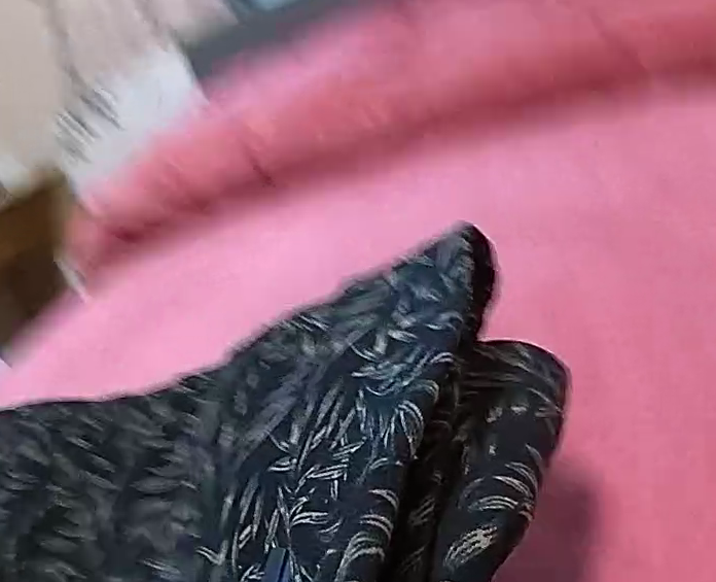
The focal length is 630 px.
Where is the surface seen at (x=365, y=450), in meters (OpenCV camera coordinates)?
(0.001, 0.029, 0.113)

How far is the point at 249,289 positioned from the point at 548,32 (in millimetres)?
566

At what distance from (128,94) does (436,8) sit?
0.986 meters

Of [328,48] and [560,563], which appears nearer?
[560,563]

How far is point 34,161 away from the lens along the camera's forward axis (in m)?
1.982

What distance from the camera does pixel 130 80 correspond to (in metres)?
1.713

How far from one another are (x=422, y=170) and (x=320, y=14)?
1024 mm

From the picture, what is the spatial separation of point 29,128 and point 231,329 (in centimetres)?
188.3

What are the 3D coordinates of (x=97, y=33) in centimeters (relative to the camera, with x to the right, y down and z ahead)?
(-77.9, -81.6, 172.6)

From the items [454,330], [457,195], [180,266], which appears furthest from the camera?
[180,266]

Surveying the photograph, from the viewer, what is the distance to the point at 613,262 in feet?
1.152

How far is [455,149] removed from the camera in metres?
0.766

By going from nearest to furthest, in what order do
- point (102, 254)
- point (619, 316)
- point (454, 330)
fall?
point (454, 330) → point (619, 316) → point (102, 254)

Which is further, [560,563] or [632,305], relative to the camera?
[632,305]

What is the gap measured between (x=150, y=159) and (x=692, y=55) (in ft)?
2.700

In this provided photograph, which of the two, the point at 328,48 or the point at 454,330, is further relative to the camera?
the point at 328,48

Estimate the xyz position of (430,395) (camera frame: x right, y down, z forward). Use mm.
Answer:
(14, 19, 118)

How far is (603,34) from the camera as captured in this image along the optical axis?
0.762 metres

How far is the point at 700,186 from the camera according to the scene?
41.1 centimetres

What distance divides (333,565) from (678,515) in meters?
0.137

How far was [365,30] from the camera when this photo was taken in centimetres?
117.0

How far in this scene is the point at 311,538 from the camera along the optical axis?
10.2 centimetres

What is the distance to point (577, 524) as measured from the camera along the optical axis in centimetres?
19.0
